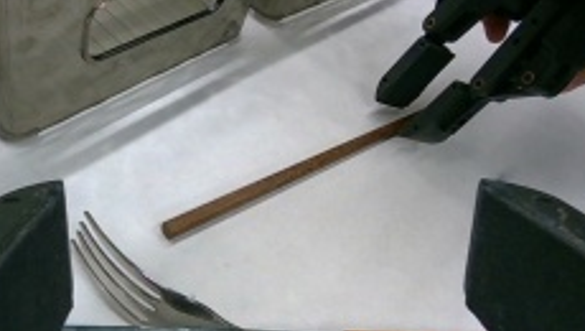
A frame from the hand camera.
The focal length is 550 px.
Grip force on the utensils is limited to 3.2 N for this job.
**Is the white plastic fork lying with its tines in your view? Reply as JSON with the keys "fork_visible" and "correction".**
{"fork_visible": true, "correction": "The fork's tines are in view, but it is shiny silver metal, not white plastic."}

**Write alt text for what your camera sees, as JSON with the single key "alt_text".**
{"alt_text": "Black gripper fingers at the end of a thin brown stick on a white surface, with a metal fork at the lower left and a grey object with a slot at the upper left."}

**Depth comparison between the spot at pixel (454, 182) and the chopstick at (286, 176): which is farther?**
the spot at pixel (454, 182)

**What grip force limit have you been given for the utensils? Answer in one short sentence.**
The grip force limit is 3.2 N.

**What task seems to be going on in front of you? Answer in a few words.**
Grasping a thin brown stick

